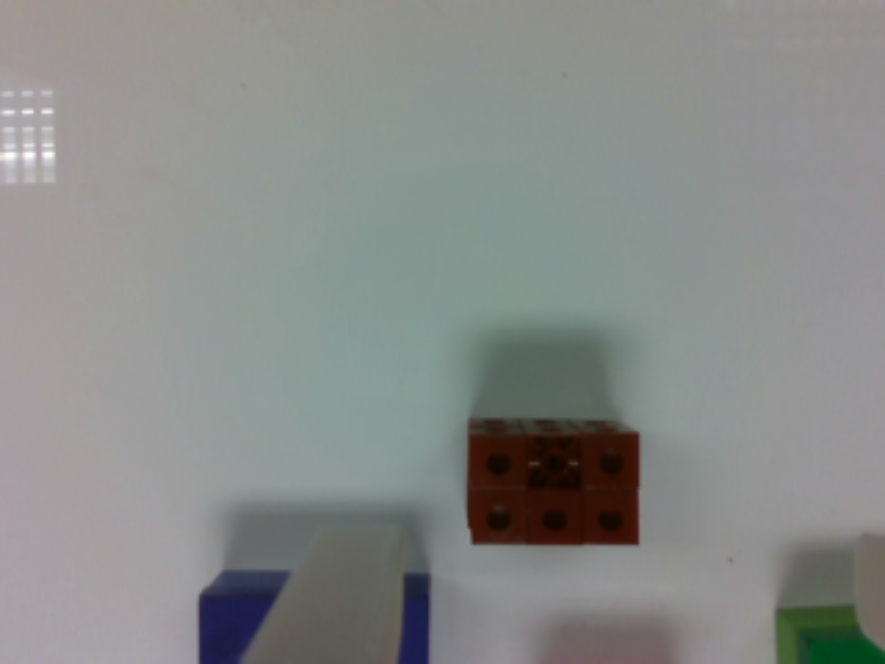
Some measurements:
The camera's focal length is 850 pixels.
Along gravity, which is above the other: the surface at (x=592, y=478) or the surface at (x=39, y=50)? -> It's the surface at (x=592, y=478).
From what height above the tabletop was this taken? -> It's 31.9 centimetres up.
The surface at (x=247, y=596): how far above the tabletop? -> Its height is 2.9 centimetres.
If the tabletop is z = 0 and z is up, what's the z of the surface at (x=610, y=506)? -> It's 3.7 centimetres up.
